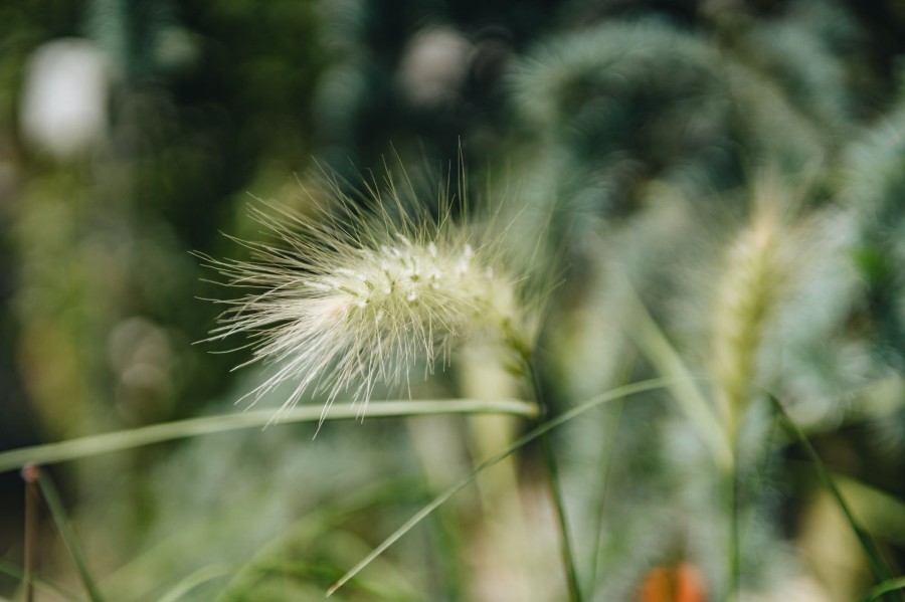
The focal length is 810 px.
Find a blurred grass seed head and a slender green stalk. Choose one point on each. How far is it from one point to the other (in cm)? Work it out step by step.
Blurred grass seed head: pixel (371, 293), depth ≈ 22.5 cm
Slender green stalk: pixel (496, 460), depth ≈ 19.4 cm
Offset across the image ≈ 5.2 cm
Depth offset = 22.5 - 19.4 = 3.1 cm
Distance = √(offset across the image² + depth offset²) = √(5.2² + 3.1²) = 6.1 cm
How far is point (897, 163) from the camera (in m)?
0.288
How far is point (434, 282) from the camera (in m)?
0.231
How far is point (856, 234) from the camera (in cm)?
29.7
